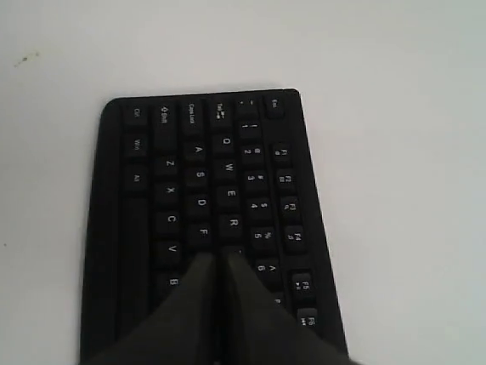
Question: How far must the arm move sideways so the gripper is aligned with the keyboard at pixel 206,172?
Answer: My estimate is 5 mm left.

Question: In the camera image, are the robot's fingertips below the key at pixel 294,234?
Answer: Yes.

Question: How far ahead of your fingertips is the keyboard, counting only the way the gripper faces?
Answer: 151 mm more.

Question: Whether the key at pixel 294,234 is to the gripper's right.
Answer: yes

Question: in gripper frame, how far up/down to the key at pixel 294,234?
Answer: You'd move 40 mm down.

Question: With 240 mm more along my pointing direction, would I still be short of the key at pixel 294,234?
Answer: no

